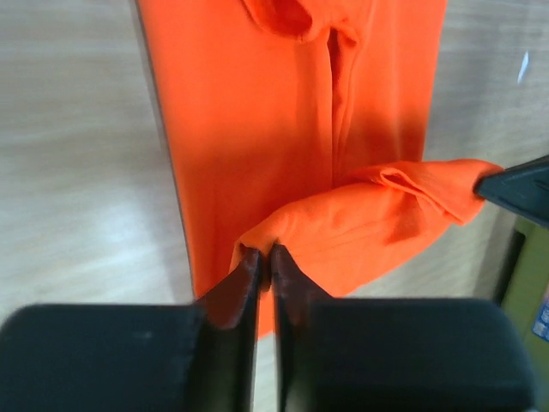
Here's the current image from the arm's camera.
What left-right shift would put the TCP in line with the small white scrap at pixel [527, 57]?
26.4 cm right

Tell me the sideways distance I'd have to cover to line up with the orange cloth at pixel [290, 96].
1.3 cm right

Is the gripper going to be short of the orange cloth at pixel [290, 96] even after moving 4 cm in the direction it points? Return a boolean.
True

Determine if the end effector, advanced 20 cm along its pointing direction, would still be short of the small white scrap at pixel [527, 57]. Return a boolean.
True

